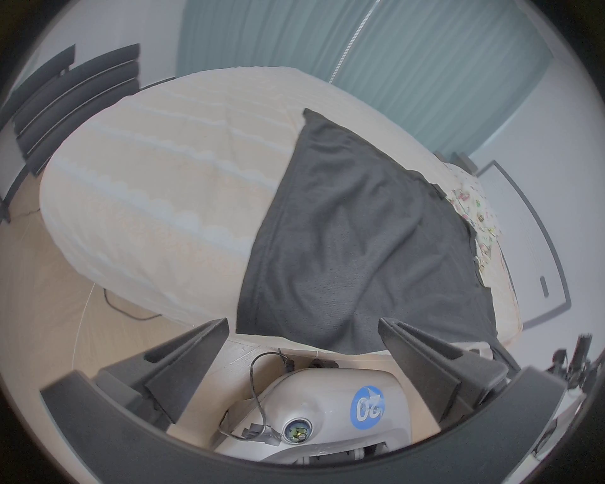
Which of these is closer to the viewer: the spot at pixel column 259, row 237 or the spot at pixel column 226, row 142? Tell me briefly.
The spot at pixel column 259, row 237.
Quick one: depth of the spot at pixel column 355, row 350? Answer in a sentence.
Its depth is about 0.130 metres.
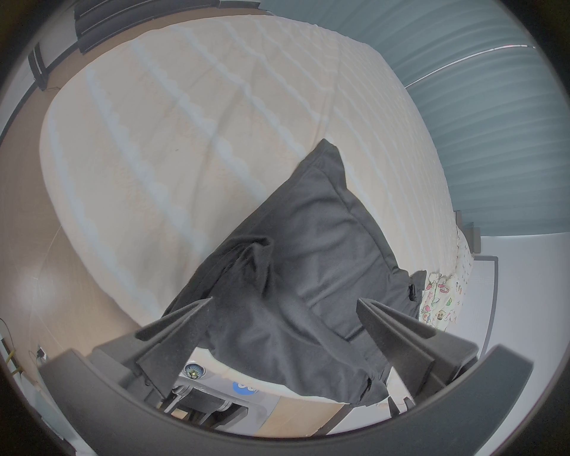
Which of these is closer to the viewer: the spot at pixel column 324, row 112 or the spot at pixel column 192, row 293? Tell me briefly.
The spot at pixel column 192, row 293.
Quick one: depth of the spot at pixel column 255, row 365? Answer in a sentence.
Its depth is about 0.139 metres.
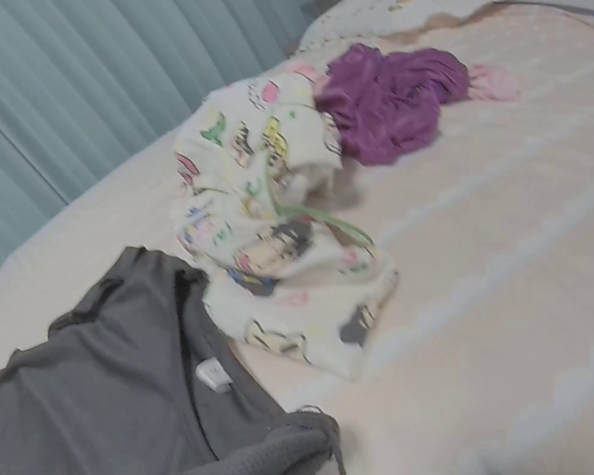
Which of these is closer to the viewer: the spot at pixel column 60, row 166 or the spot at pixel column 330, row 227? Tell me briefly.
The spot at pixel column 330, row 227.
Quick one: depth of the spot at pixel column 171, row 308? Answer in a sentence.
Its depth is about 0.219 metres.
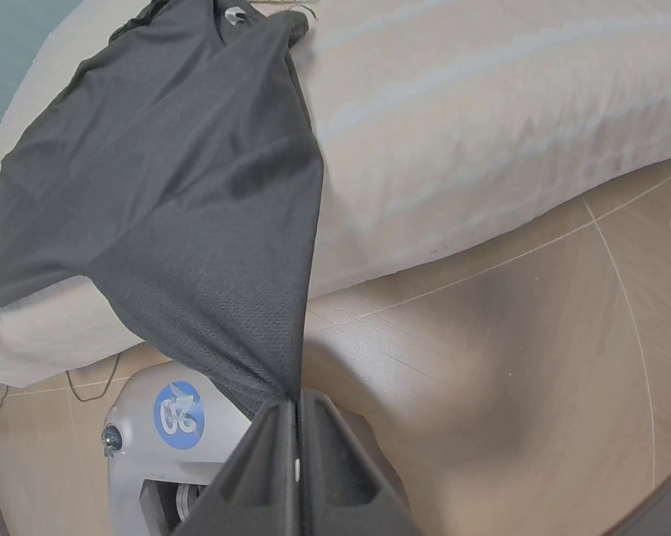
Which of these is closer to the viewer: the spot at pixel column 546, row 314 or the spot at pixel column 315, row 132? Tell me briefly.
The spot at pixel column 315, row 132.
Quick one: depth of the spot at pixel column 97, row 217? Answer in a sentence.
Its depth is about 0.177 metres.
